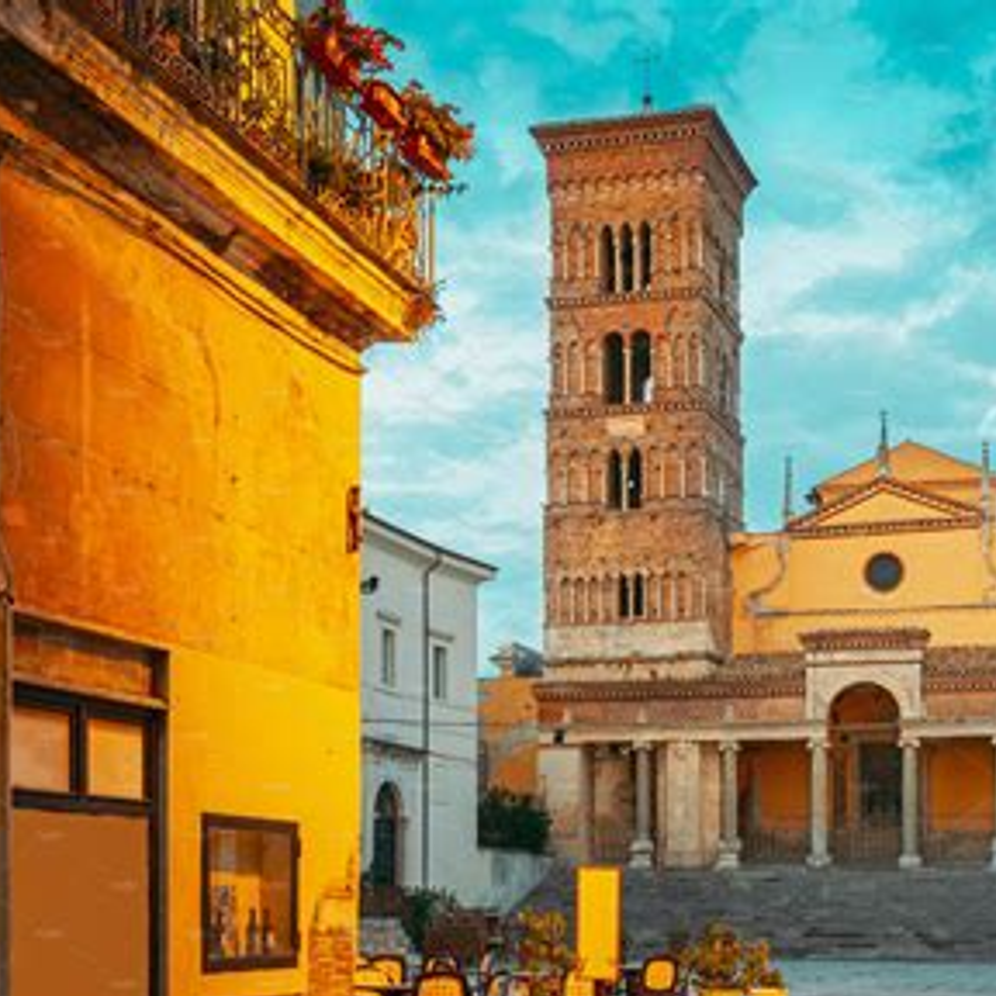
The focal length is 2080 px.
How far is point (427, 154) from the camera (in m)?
10.203
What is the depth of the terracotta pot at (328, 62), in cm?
955.5
